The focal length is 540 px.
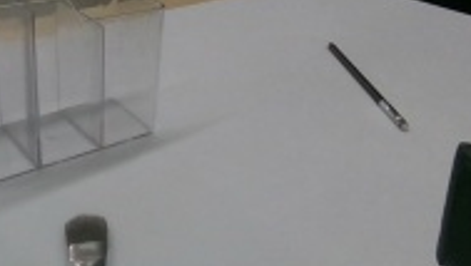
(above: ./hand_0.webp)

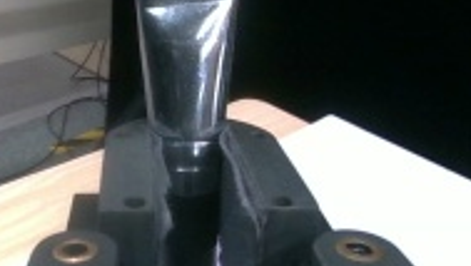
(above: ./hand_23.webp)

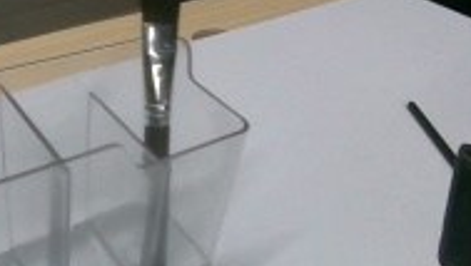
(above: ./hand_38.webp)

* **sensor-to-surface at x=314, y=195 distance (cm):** 33.2
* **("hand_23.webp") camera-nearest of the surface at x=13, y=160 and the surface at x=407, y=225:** surface at x=407, y=225
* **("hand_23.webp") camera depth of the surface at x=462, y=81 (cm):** 101.9
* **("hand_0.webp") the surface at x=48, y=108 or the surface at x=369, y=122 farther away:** surface at x=369, y=122
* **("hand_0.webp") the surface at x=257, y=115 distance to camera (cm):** 39.0
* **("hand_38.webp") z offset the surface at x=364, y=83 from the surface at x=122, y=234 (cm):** 25.1
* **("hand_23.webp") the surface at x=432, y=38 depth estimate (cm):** 103.1
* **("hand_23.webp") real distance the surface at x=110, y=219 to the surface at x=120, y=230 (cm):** 0.2
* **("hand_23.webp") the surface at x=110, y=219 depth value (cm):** 7.3
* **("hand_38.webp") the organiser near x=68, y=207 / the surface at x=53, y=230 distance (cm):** 1.0
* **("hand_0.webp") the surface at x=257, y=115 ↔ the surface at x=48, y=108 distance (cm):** 15.9
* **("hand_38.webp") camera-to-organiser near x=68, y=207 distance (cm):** 17.4
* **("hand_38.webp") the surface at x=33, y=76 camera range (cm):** 20.6
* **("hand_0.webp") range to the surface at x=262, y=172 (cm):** 33.0
